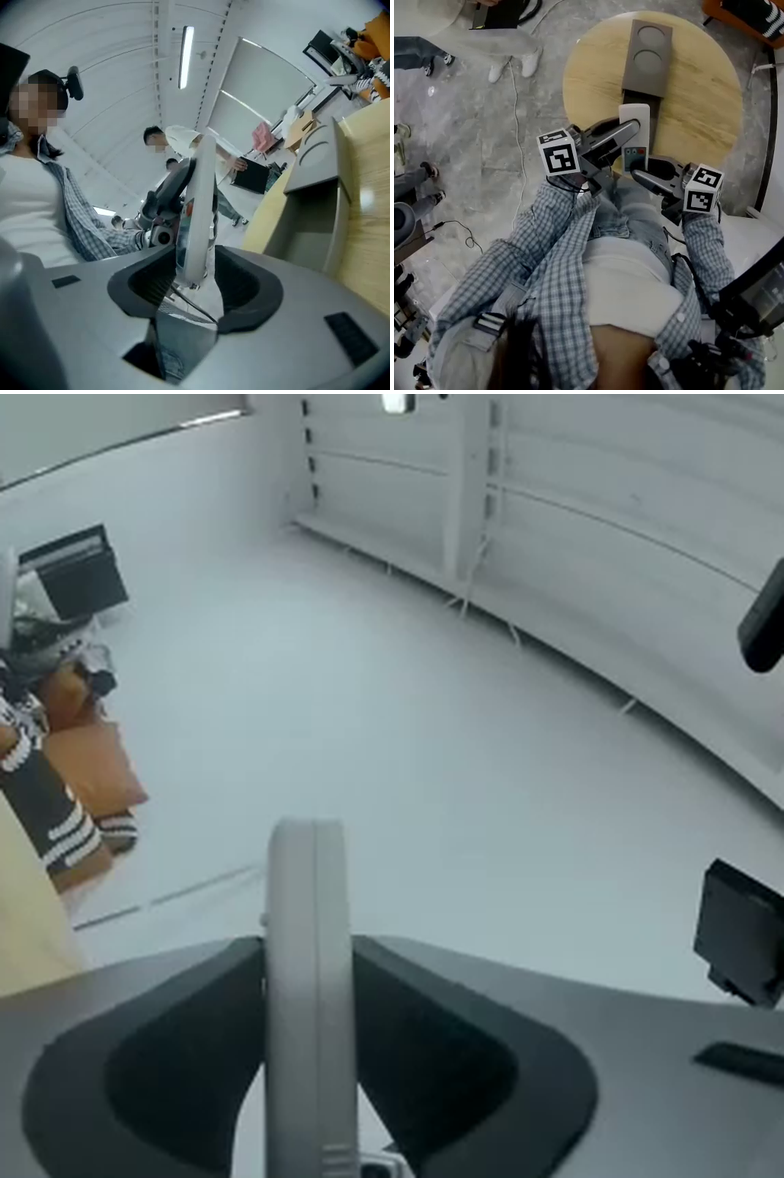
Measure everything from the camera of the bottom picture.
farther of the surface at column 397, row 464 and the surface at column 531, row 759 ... The surface at column 397, row 464
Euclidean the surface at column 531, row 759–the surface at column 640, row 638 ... 0.85m
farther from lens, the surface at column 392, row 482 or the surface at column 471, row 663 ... The surface at column 392, row 482
